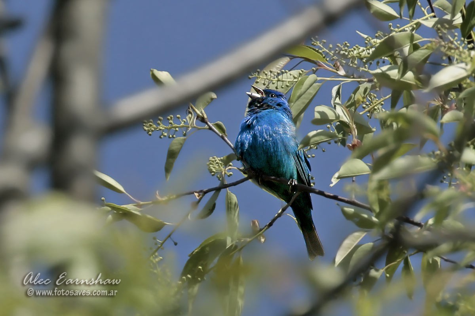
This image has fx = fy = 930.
### Please report the distance between the lens and the thin twig at (196, 192). [millimetres]
588 millimeters

### Tell me whether the point at (73, 2) is closer to the camera than the point at (443, 195).
yes

### How far away from the viewer does the point at (284, 168) sit (millimetres)?
775 millimeters

### Depth reading at the point at (103, 117) (millimetres)?
308 millimeters

### Say how far the thin twig at (196, 192) is from the point at (103, 117). [millimetres]
283 millimeters

### Work out how far the point at (284, 168) is from the point at (73, 2). [millimetres]
485 millimeters

